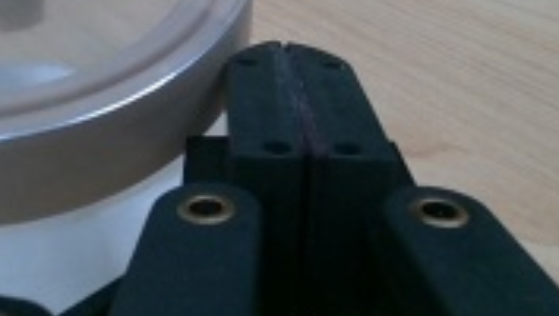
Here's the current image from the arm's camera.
<question>Work out how far the spot at (371,270) is from the camera's viewpoint.</question>
<answer>0.081 m</answer>
<question>What's the range from the camera to the spot at (358,232)?</question>
<answer>0.082 m</answer>
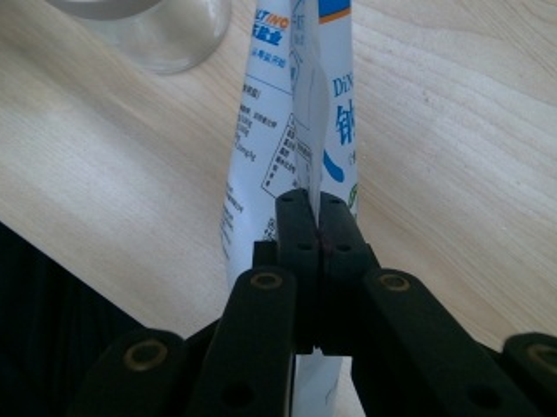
<question>Work out how far the spot at (359,103) is from the camera's viewpoint.</question>
<answer>0.225 m</answer>
<question>What's the range from the camera to the spot at (166,308)?</question>
<answer>0.236 m</answer>
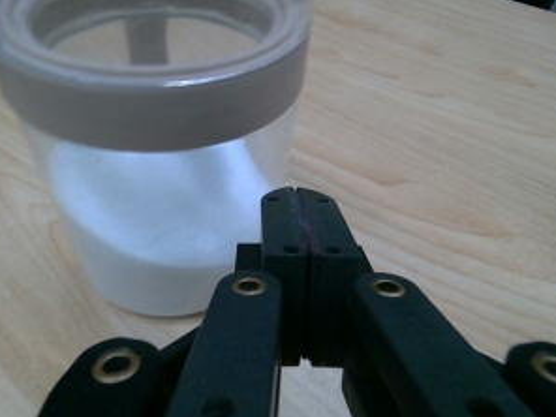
<question>Work out how far the spot at (532,166) is from the camera's viewpoint.</question>
<answer>0.227 m</answer>
<question>What's the range from the camera to the jar at pixel (145,124)?</question>
<answer>0.081 m</answer>
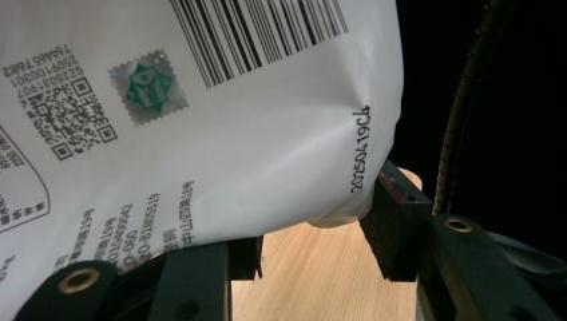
<question>Work out how far the spot at (285,284) is from the camera's viewpoint.</question>
<answer>0.228 m</answer>
<question>What's the range from the camera to the spot at (369,258)?</question>
<answer>0.259 m</answer>
